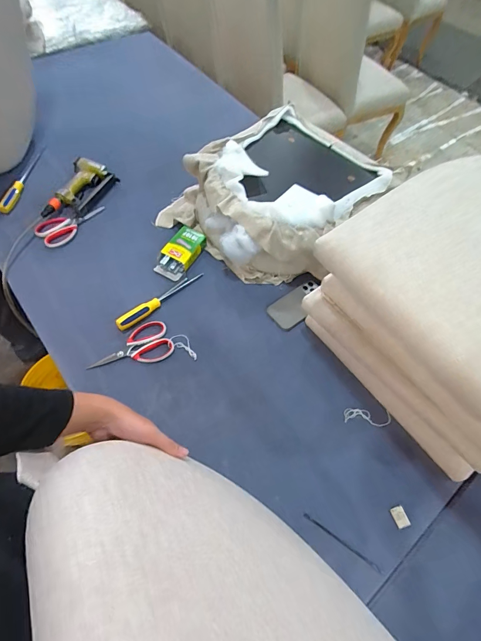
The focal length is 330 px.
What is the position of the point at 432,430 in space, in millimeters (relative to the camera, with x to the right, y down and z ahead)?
(373, 215, 647)

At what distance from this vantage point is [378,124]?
2.284 m

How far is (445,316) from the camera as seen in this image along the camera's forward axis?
48.2 cm

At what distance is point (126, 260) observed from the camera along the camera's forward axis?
35.96 inches

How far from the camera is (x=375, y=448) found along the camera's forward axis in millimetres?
694

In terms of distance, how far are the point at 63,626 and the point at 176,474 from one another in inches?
9.93

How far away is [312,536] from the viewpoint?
0.608m

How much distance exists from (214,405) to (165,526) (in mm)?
395

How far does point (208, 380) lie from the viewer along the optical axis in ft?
2.445

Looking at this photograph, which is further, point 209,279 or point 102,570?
point 209,279

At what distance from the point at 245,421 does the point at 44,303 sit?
0.584m

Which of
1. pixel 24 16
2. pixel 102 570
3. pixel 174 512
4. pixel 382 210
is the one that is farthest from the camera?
pixel 24 16

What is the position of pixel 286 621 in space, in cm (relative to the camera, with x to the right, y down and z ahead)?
(4.2, 27.5, 30.4)

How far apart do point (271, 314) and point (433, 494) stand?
502 mm

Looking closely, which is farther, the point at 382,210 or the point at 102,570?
the point at 382,210

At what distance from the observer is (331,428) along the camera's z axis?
0.704m

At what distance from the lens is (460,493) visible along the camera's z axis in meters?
0.673

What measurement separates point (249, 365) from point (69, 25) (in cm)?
179.4

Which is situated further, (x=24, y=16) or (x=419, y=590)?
(x=24, y=16)

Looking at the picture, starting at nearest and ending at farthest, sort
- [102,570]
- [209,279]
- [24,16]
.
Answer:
1. [102,570]
2. [209,279]
3. [24,16]

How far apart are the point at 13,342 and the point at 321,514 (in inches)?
53.35

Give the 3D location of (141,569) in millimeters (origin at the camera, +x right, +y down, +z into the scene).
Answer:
(-76, 190, 254)

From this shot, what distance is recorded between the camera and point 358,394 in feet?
2.464
